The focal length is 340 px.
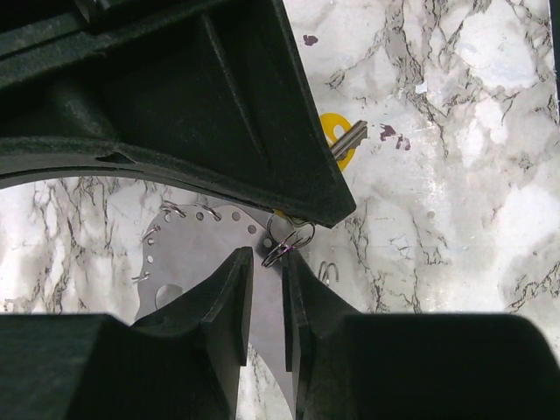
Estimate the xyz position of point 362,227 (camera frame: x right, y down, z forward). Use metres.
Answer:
(0.046, 0.007, 0.199)

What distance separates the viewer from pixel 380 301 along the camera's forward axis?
0.193 meters

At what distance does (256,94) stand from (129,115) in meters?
0.039

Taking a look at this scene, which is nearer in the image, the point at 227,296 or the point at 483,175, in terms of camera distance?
the point at 227,296

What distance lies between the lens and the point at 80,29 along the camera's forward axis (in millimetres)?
75

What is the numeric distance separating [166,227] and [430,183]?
0.159 metres

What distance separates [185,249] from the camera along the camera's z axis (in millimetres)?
203

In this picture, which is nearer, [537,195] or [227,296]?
[227,296]

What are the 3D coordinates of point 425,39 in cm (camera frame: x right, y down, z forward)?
(8.7, -10.7, 20.7)

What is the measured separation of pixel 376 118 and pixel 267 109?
4.57 inches

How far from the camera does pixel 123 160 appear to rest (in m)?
0.089

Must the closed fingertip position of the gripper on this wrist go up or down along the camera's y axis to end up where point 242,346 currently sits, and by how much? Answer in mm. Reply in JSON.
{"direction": "down", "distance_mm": 31}

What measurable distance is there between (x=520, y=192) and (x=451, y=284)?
6.4 centimetres

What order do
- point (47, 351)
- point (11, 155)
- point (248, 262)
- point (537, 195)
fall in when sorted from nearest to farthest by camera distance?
1. point (47, 351)
2. point (11, 155)
3. point (248, 262)
4. point (537, 195)

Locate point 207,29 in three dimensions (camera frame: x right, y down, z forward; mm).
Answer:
(-20, -49, 91)

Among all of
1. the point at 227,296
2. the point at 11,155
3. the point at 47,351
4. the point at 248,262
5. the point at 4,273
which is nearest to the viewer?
the point at 47,351

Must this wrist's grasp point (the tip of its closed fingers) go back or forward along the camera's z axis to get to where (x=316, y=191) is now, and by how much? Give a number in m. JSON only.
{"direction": "back", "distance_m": 0.030}

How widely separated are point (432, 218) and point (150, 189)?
176mm

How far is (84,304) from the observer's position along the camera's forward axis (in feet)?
0.729

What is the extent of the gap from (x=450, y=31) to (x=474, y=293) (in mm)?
156

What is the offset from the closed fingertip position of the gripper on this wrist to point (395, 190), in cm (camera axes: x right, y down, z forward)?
(7.2, -3.3, 5.0)

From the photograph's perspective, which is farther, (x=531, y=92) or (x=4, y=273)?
(x=4, y=273)

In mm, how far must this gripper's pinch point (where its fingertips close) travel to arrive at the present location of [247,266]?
14

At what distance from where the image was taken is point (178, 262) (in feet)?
0.676

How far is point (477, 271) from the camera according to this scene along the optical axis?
0.186 meters

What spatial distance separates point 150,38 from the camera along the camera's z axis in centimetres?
8.3

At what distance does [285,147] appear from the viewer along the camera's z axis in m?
0.114
